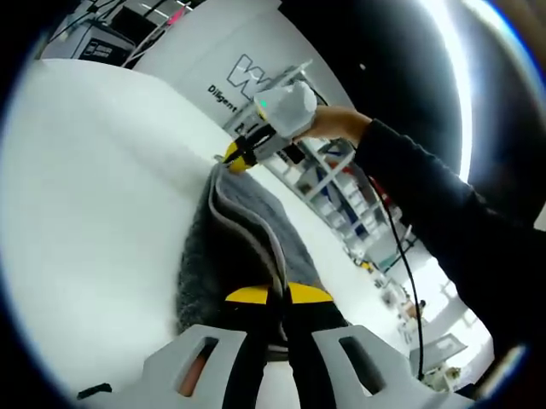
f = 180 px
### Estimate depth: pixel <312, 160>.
2.964 meters

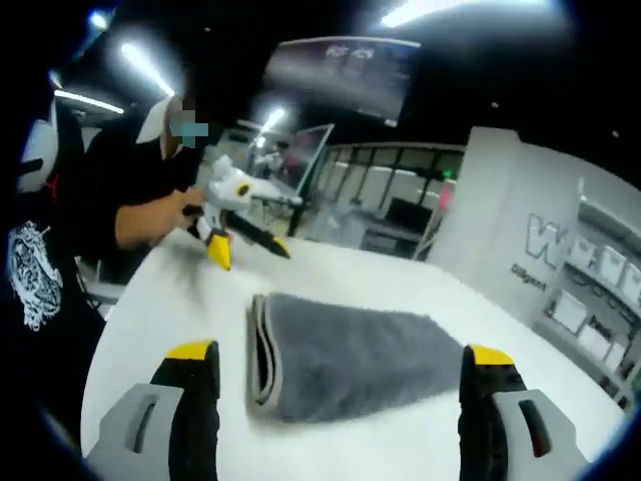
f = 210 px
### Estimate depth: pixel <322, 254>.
0.659 meters

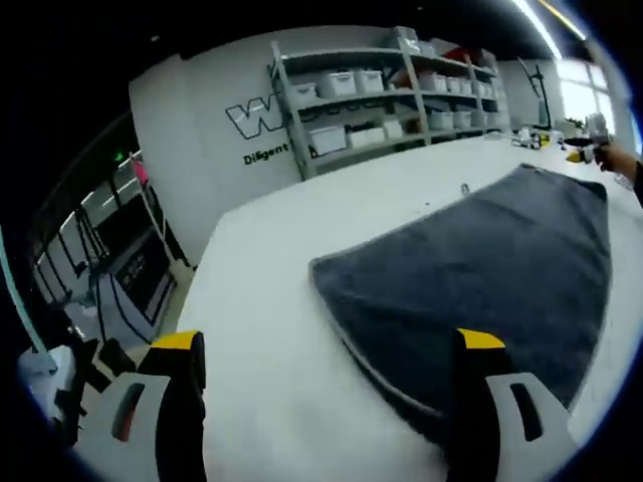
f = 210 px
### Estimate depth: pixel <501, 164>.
0.506 meters

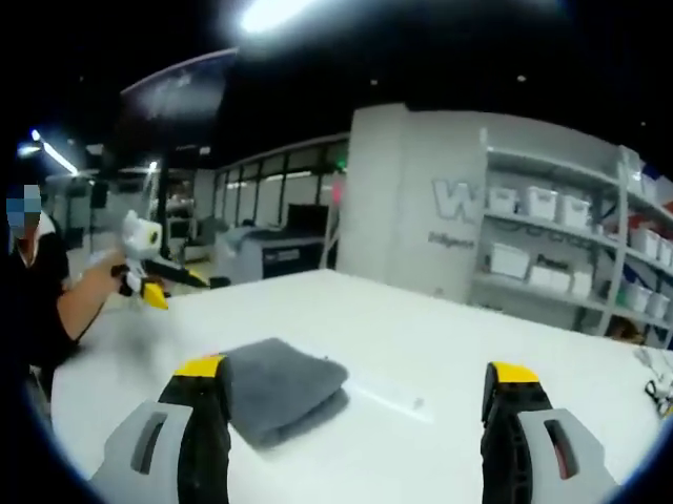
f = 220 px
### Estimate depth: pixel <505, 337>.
0.523 meters

